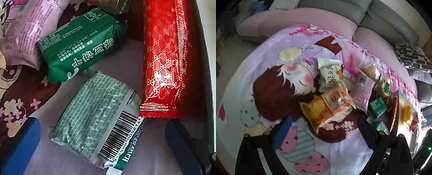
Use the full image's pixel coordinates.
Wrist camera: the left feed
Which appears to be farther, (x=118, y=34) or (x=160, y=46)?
(x=118, y=34)

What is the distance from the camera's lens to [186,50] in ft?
0.416

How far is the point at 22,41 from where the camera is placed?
0.147 m

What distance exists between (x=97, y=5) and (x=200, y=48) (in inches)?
4.07

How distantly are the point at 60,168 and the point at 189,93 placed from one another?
0.376ft

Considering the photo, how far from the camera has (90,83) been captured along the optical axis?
0.430 feet

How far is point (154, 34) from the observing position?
0.121m

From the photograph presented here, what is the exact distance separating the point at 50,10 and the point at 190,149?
16.5 centimetres

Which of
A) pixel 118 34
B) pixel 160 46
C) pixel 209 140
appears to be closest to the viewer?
pixel 209 140

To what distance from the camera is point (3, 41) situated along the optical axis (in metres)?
0.160

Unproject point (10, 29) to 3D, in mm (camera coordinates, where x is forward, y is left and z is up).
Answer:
(157, 98, 57)

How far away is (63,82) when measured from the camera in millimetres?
158

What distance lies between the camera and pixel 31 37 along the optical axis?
0.489 ft

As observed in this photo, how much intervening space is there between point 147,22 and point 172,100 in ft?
0.189

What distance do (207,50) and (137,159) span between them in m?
0.094

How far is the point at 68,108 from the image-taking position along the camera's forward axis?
12.7 centimetres

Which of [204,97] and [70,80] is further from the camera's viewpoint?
[70,80]

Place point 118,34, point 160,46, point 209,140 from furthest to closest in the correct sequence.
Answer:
1. point 118,34
2. point 160,46
3. point 209,140

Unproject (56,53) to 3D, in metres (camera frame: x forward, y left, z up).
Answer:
(0.134, 0.040, 0.026)

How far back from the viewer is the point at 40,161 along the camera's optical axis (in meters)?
0.136

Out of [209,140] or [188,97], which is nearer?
[209,140]

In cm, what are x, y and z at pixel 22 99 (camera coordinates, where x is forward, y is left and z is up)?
(15.9, 8.0, -1.3)
